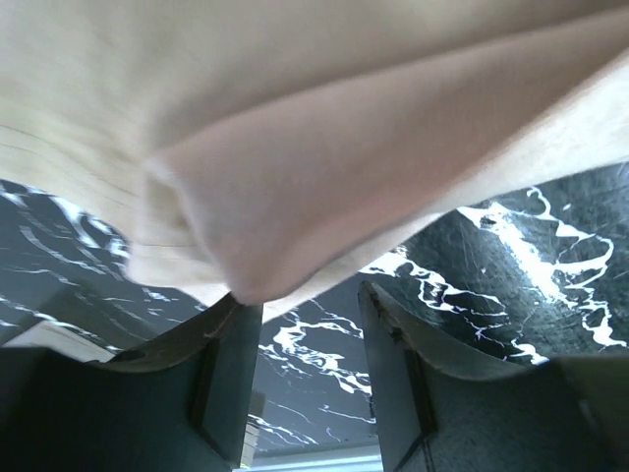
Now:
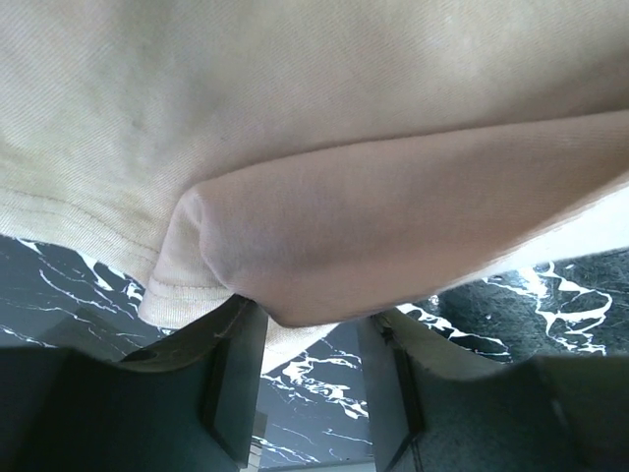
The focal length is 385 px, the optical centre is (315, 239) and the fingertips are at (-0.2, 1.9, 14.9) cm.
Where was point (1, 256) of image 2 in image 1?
out of view
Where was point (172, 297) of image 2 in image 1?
[156, 257]
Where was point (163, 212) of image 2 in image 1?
[140, 150]
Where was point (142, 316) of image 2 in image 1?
[128, 276]
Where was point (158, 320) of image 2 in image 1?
[145, 279]
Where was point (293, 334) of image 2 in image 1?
[282, 300]
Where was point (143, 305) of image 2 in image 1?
[129, 265]
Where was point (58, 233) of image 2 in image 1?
[33, 173]
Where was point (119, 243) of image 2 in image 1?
[97, 187]
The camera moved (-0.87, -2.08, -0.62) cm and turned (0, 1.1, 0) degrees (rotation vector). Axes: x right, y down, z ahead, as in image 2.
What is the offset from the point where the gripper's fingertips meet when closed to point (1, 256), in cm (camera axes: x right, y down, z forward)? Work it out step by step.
In image 1: out of view, so can't triangulate
Depth by eye ≈ 17.5 cm
Right of the camera ≈ -14.5 cm
Down from the camera ≈ 0.8 cm
Offset = (right, down, depth) - fingertips = (-14.5, 0.8, 17.5) - (-0.2, 1.9, 14.9) = (-14.3, -1.1, 2.6) cm
Would closing now pinch that exact spot? no
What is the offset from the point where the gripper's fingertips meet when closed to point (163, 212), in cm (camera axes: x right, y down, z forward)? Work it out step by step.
In image 1: (140, 150)
Lens distortion: small
Without the rotation = (140, 150) rotated by (0, -1.1, 0) degrees = (131, 149)
Parallax in y = 149 - 212 = -63 px
Pixels from centre = 149 - 239 = -90 px
Depth = (focal length · move down - pixels from centre · move ahead) / parallax = (385 · (-2.08) - (-90) · (-0.62)) / (-63) = (-800.8 - 55.8) / (-63) = -856.6 / (-63) = 13.6 cm
Right of the camera = (x - centre x) · depth / focal length = (163 - 315) · 13.6 / 385 = -5.4 cm
Down from the camera = (y - centre y) · depth / focal length = (212 - 239) · 13.6 / 385 = -1.0 cm
Offset = (right, down, depth) - fingertips = (-5.4, -1.0, 13.6) - (-0.2, 1.9, 14.9) = (-5.2, -2.9, -1.3) cm
Would closing now pinch that exact spot? no
